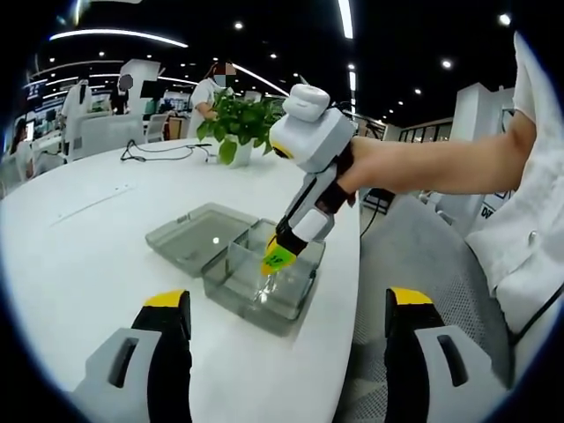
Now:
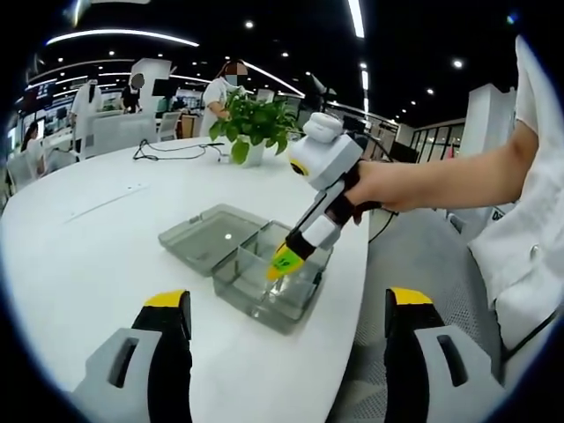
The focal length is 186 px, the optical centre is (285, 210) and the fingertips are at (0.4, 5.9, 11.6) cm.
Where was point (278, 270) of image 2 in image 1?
[272, 268]
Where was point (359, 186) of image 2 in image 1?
[353, 171]
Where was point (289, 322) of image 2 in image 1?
[285, 323]
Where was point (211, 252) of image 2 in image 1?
[200, 252]
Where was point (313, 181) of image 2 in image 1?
[300, 164]
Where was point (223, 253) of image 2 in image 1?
[213, 252]
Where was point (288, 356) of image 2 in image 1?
[285, 358]
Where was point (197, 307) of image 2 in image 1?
[193, 308]
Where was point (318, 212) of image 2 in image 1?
[308, 204]
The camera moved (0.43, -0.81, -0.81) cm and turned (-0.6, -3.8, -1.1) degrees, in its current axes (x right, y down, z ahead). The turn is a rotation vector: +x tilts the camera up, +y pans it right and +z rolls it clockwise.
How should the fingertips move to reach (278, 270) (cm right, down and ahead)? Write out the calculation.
In image 1: (272, 268)
Lens distortion: small
Corrected for the turn = (272, 268) rotated by (0.6, 3.8, 1.1) degrees = (283, 266)
Disparity in x = 283 - 278 = 5 px, too small to triangulate
Estimated depth ≈ 19.8 cm
Right of the camera ≈ -0.8 cm
Down from the camera ≈ 6.7 cm
From the fingertips = (right, down, depth) - fingertips = (-0.8, 6.7, 19.8) - (0.4, 5.9, 11.6) = (-1.2, 0.8, 8.2) cm
Is that point where the fingertips would close? no
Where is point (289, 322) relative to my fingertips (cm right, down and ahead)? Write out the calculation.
In image 1: (285, 323)
Lens distortion: too large to triangulate
Estimated depth ≈ 16.7 cm
Right of the camera ≈ 0.4 cm
Down from the camera ≈ 11.6 cm
From the fingertips = (right, down, depth) - fingertips = (0.4, 11.6, 16.7) - (0.4, 5.9, 11.6) = (0.0, 5.7, 5.1) cm
Is that point where the fingertips would close? no
